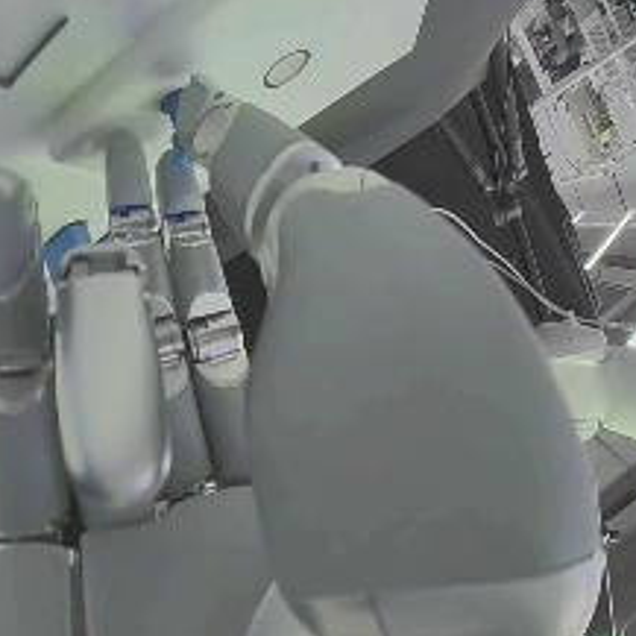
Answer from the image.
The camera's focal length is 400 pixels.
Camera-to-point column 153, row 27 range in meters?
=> 0.086 metres
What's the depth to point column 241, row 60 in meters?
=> 0.127 metres
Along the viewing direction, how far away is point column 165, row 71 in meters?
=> 0.106 metres
